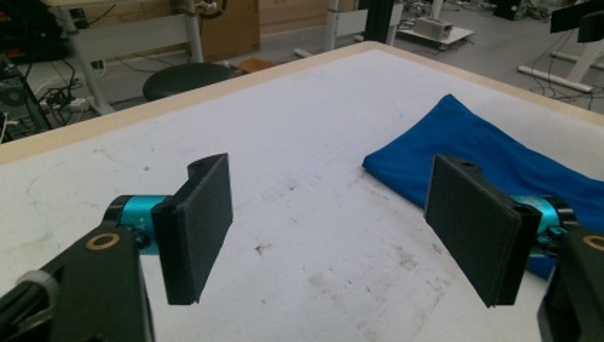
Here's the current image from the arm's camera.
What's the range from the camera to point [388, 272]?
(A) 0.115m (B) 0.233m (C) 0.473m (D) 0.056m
(B)
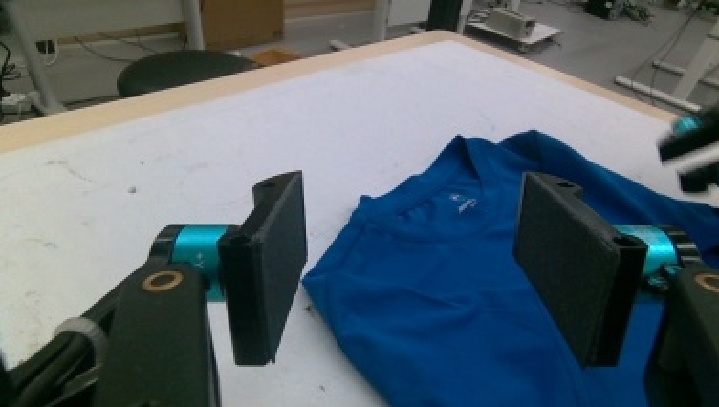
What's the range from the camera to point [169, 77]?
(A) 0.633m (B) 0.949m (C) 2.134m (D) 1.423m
(B)
